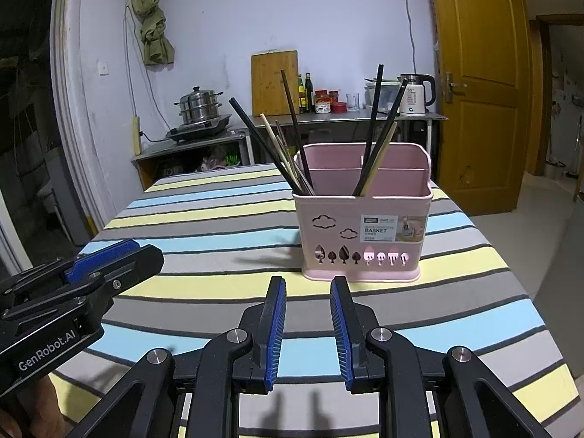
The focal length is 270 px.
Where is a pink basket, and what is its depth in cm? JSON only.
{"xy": [371, 237], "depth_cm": 27.2}
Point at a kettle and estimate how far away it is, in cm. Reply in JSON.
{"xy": [414, 103], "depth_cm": 120.4}
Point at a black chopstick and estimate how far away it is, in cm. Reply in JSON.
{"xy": [258, 136], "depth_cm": 25.2}
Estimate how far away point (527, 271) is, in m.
1.089
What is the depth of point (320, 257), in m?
0.302
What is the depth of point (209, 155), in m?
1.429
